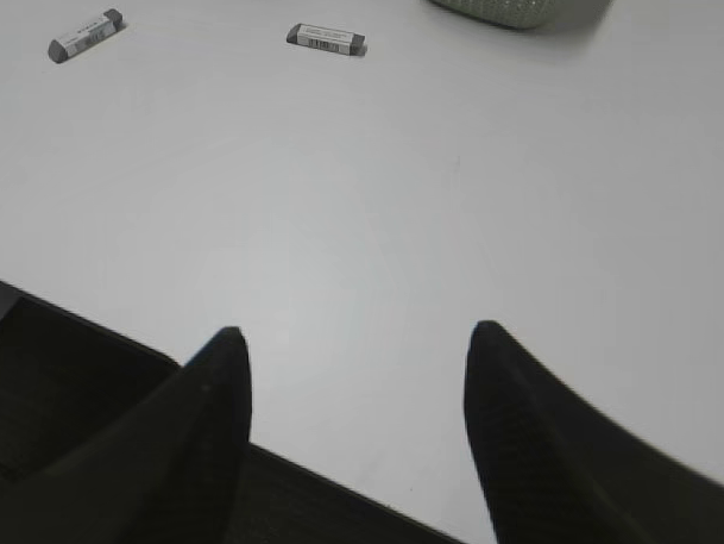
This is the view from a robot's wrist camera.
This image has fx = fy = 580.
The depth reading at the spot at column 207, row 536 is 9 centimetres.
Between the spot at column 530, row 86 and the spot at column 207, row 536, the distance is 44 centimetres.
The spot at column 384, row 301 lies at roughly 37 centimetres from the camera.
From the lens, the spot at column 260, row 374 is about 34 centimetres away.
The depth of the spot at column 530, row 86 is 46 centimetres.
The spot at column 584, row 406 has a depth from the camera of 9 centimetres.
